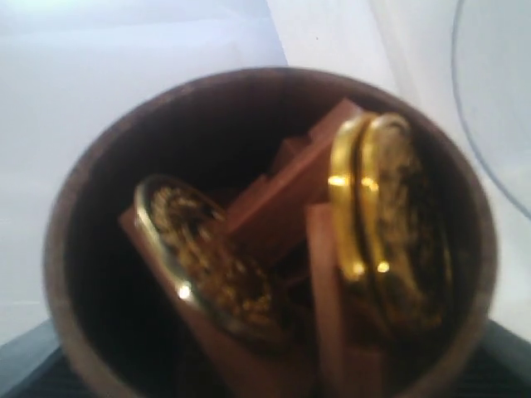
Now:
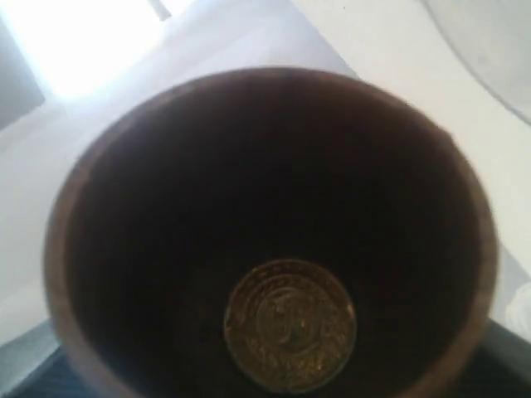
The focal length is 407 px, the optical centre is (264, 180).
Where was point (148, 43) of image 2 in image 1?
out of view
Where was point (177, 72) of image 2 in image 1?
[124, 16]
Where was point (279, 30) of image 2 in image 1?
[243, 24]
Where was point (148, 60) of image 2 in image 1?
out of view
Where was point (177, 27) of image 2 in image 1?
out of view
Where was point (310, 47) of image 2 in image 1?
[266, 54]
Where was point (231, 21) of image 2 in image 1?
out of view
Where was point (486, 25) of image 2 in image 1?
[431, 93]
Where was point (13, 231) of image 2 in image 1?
out of view
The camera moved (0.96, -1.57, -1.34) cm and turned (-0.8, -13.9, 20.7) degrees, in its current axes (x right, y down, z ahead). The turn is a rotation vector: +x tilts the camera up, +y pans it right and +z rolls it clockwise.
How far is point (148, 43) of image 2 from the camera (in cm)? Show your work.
Match in image 1: out of view, so can't triangulate
Depth ≈ 73.5 cm
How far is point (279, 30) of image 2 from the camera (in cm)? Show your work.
Match in image 1: (243, 24)
Lens distortion: small
Without the rotation = (243, 24) rotated by (0.8, 13.9, -20.7) degrees = (285, 17)
Shift in y = 17 - 30 = -13 px
Pixels from centre = 17 - 180 = -163 px
Depth = (focal length × move down - pixels from centre × move ahead) / shift = (407 × (-1.57) - (-163) × (-1.34)) / (-13) = (-638.99 - 218.42) / (-13) = -857.41 / (-13) = 66.0 cm
